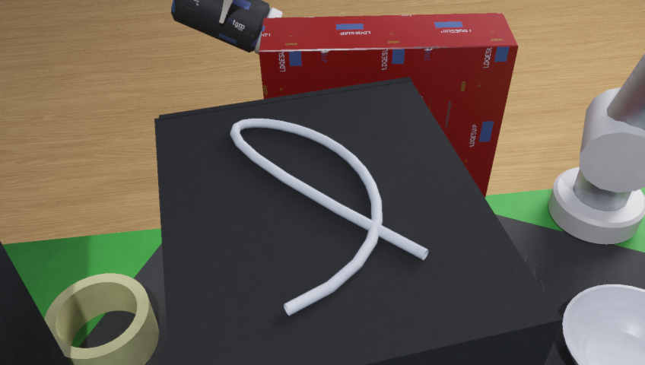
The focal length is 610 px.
Of point (588,357) and the jar located at (235,23), the more distant from the viewpoint is the jar located at (235,23).
Measured in 3D, the distance from point (110,86) to the jar located at (235,23) is 1975 mm.
Checking point (444,68) against point (74,229), the one with less depth is point (444,68).
The depth of point (226,299) is 329 mm.
Along the camera's viewing axis, point (570,233) is 706 mm out.
Depth comparison of point (46,331) and point (110,86): the farther is point (110,86).
The direct distance between point (588,357) and point (46,331) works out to 490 mm.
Between point (444,68) and point (570,233), the distance is 316 mm.
